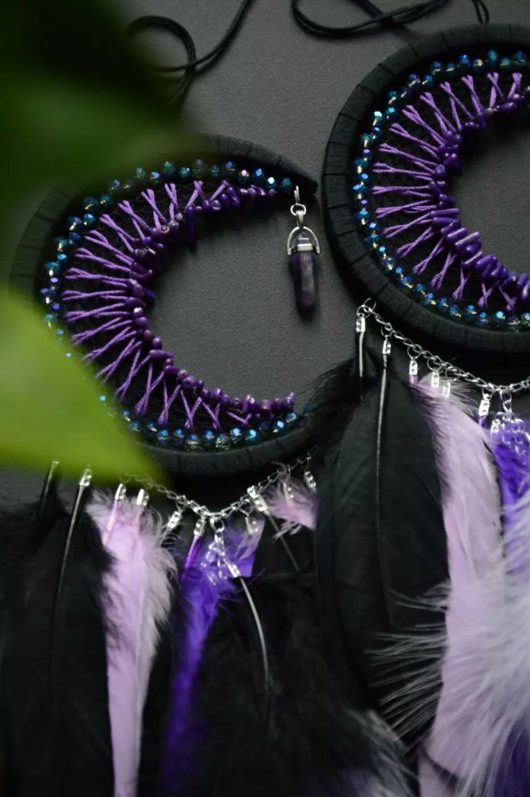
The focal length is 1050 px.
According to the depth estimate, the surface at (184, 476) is 0.40 m from the camera.
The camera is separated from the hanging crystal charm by 0.42 m.
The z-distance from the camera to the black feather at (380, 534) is 0.38 m.
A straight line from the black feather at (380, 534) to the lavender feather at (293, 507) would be 0.04 m long.
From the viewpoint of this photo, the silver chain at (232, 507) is 0.41 m away.
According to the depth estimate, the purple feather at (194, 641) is 0.38 m from the camera.
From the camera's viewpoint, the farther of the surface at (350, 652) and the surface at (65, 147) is the surface at (350, 652).
